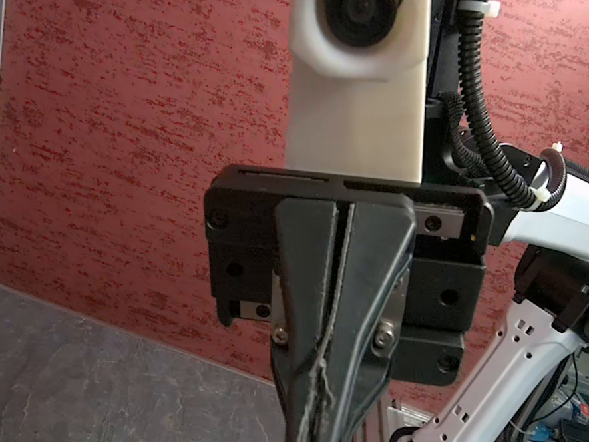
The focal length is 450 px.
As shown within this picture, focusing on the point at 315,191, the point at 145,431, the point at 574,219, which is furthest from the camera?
the point at 145,431

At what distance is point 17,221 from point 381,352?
2.771 feet

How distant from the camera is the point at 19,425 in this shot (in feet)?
1.758

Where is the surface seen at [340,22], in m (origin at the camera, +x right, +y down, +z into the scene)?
(0.012, -0.048, 0.121)

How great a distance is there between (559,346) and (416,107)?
37.7 centimetres

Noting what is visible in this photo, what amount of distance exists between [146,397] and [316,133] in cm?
59.0

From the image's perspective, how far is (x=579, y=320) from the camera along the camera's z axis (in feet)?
1.335

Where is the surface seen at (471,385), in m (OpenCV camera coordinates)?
(0.185, 0.161, 0.452)

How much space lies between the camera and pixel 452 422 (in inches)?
17.77

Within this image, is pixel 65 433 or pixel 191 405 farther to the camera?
pixel 191 405

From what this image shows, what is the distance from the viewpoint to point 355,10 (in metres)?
0.119

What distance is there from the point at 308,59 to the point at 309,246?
0.161 feet

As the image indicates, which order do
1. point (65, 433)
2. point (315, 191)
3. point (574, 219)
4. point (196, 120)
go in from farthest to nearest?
point (196, 120), point (65, 433), point (574, 219), point (315, 191)

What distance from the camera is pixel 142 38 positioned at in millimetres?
710

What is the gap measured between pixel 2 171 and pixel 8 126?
0.249 ft

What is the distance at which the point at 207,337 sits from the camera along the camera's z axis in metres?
0.826

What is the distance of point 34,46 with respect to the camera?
0.734 metres

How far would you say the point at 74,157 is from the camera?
773 mm

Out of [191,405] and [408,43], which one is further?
[191,405]

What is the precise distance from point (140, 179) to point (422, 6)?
0.712m

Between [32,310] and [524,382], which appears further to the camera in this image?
[32,310]

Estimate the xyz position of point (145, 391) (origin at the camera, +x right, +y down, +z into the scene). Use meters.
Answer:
(-0.216, 0.233, 0.645)

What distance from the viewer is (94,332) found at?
0.730 metres
